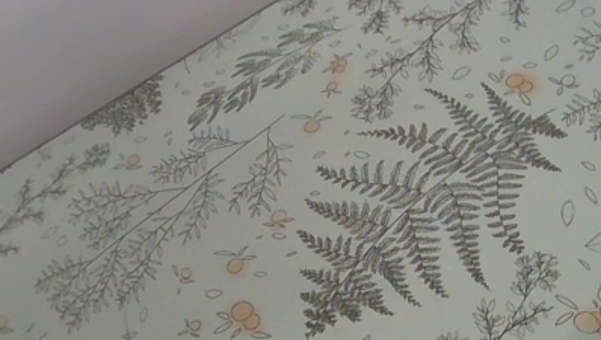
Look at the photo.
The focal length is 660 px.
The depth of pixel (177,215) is 35.2 centimeters.
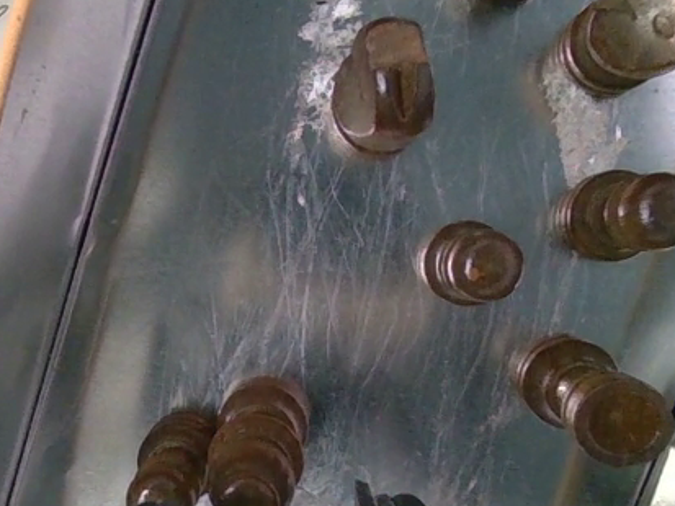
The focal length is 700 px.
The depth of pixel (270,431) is 11.3 centimeters.
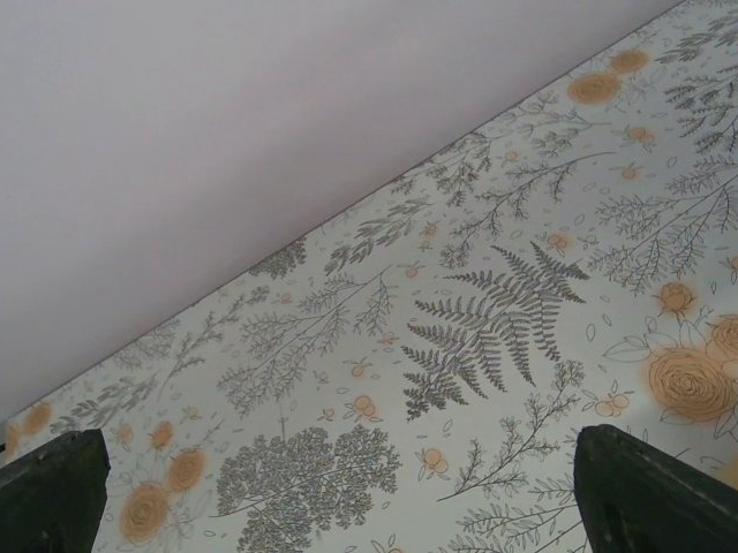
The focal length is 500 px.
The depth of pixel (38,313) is 39.1 centimeters.
